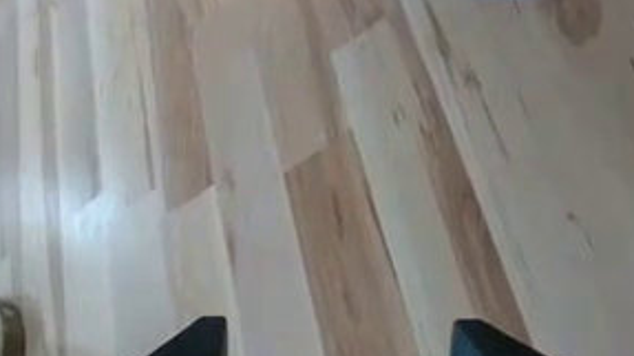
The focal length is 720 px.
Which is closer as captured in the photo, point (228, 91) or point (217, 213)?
point (217, 213)

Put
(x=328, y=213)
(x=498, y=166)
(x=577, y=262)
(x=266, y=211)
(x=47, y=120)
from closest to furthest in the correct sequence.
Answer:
(x=577, y=262) < (x=498, y=166) < (x=328, y=213) < (x=266, y=211) < (x=47, y=120)

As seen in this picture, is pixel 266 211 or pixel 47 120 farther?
pixel 47 120

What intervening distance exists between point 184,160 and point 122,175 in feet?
0.18

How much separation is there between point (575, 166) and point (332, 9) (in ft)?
0.54

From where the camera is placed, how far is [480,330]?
0.332ft

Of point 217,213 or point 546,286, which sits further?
point 217,213

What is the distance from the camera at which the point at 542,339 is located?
262mm

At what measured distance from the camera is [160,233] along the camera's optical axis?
1.342ft

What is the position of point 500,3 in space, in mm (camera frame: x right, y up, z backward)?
(80, 76, -327)

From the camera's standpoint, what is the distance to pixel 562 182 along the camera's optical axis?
28.0 cm

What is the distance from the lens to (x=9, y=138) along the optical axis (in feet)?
1.82

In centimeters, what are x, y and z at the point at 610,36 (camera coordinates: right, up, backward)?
(11.4, 5.4, -29.0)

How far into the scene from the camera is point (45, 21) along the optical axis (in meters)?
0.59

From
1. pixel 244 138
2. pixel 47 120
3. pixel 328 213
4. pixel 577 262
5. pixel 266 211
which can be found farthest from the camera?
pixel 47 120

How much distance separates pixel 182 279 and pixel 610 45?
0.24 m

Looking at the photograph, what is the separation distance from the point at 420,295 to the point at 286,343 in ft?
0.24

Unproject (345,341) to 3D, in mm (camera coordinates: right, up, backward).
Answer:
(12, -72, -311)

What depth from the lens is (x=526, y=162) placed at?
0.29 meters

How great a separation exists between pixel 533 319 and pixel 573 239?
1.30 inches

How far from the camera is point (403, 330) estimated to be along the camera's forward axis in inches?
11.67

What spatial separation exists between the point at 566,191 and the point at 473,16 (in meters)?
0.10

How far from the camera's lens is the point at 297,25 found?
0.40m
